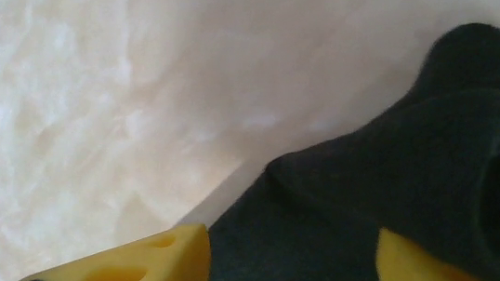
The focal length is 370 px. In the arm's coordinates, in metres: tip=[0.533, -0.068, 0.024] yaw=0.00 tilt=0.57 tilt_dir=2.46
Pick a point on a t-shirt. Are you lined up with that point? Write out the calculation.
T-shirt: at (480, 118)
Where the gripper would land: (308, 230)
Offset right in the image: about 0.041 m
Offset up in the image: about 0.034 m
Image right, in the arm's axes = (cos(yaw), sin(yaw)) = (cos(0.00), sin(0.00)) = (1.000, 0.000)
Image up, in the arm's axes = (-sin(yaw), cos(yaw)) = (0.000, 1.000)
Move = offset right * image right + offset up * image up = 0.041 * (1.000, 0.000) + 0.034 * (0.000, 1.000) = (0.041, 0.034) m
New position = tip + move = (0.533, -0.068) + (0.041, 0.034) = (0.574, -0.034) m
Distance to move = sqrt(0.041^2 + 0.034^2) = 0.053 m
Lined up (within 0.02 m)? 0.053 >= 0.02, so no
